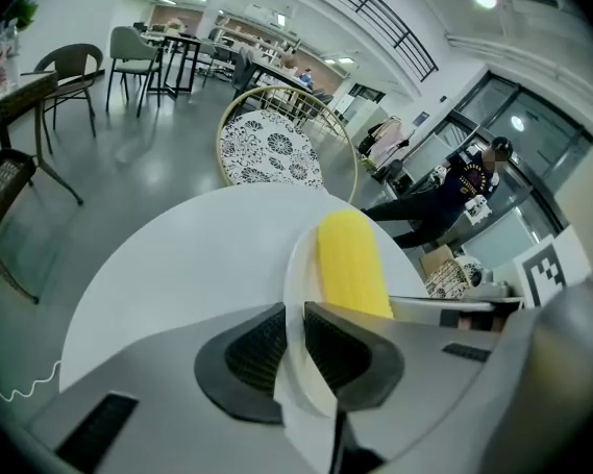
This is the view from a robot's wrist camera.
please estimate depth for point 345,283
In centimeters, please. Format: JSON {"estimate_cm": 12.8}
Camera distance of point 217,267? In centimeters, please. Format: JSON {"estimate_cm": 10.7}
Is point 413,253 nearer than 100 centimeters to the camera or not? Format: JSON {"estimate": false}
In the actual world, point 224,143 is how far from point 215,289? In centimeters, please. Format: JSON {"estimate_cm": 44.3}
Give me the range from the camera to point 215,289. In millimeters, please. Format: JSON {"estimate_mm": 99}
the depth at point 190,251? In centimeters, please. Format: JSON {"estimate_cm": 10.0}
